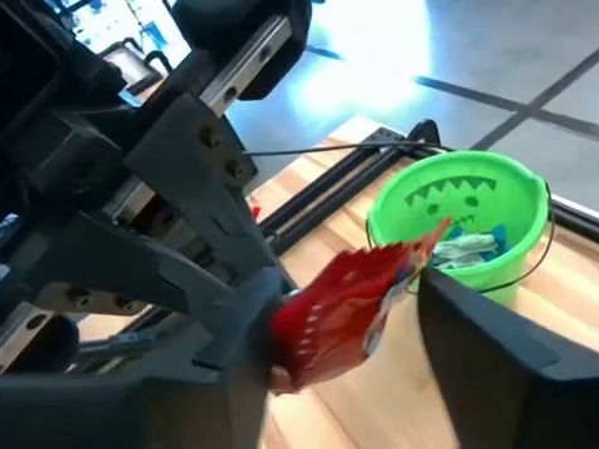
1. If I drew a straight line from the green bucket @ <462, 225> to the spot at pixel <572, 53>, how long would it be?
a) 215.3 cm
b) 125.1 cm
a
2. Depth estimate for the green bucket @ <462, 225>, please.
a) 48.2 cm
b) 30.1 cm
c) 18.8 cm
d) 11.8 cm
a
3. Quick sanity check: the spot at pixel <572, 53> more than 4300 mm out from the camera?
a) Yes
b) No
b
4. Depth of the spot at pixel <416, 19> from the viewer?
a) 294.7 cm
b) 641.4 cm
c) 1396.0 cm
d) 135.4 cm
a
